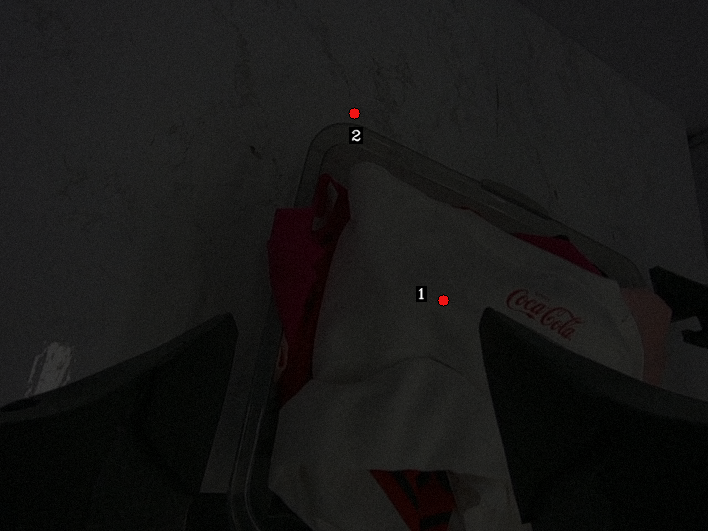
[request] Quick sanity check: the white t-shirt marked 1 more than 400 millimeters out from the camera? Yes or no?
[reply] No
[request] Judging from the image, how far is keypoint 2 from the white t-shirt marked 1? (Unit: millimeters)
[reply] 262 millimeters
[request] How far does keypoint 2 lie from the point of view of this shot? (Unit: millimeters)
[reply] 459 millimeters
